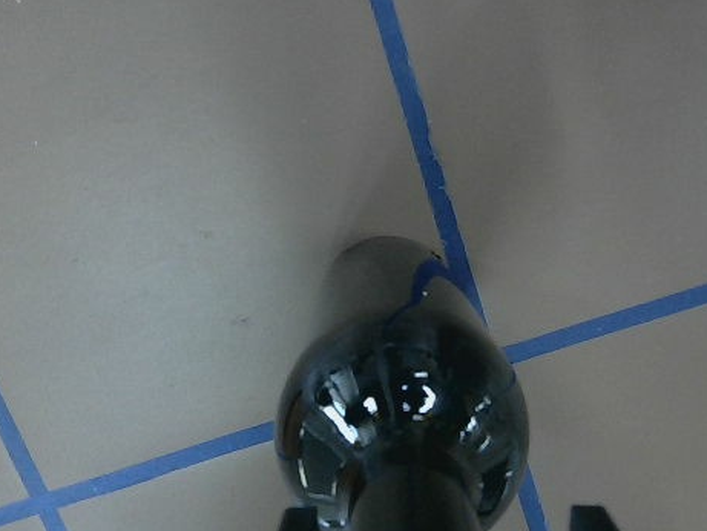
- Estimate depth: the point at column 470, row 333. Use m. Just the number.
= 0.207
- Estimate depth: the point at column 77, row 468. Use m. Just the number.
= 0.371
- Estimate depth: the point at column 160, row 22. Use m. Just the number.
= 0.323
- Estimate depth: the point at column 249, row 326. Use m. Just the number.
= 0.352
